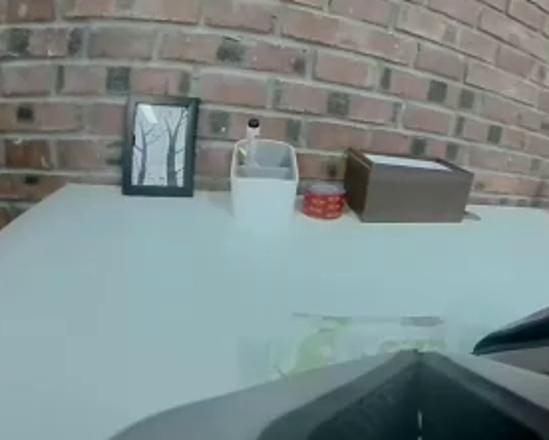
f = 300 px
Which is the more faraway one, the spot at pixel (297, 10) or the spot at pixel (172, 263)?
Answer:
the spot at pixel (297, 10)
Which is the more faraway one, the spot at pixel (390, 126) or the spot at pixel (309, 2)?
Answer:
the spot at pixel (390, 126)
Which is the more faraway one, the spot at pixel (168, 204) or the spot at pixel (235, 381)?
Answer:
the spot at pixel (168, 204)
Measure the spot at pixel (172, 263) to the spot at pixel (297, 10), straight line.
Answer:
approximately 40.4 cm
